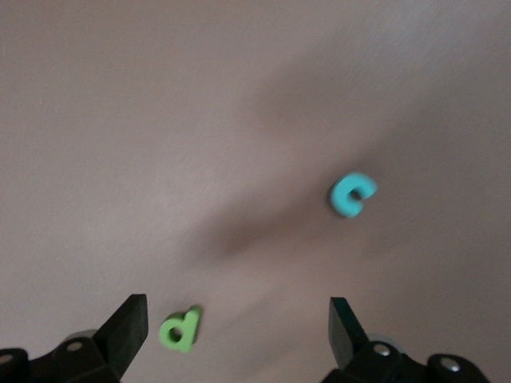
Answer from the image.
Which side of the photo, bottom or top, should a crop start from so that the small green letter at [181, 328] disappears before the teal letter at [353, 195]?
bottom
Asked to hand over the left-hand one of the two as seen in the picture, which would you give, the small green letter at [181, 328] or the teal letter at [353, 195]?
the small green letter
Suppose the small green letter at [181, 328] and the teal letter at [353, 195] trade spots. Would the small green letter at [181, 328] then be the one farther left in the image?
no
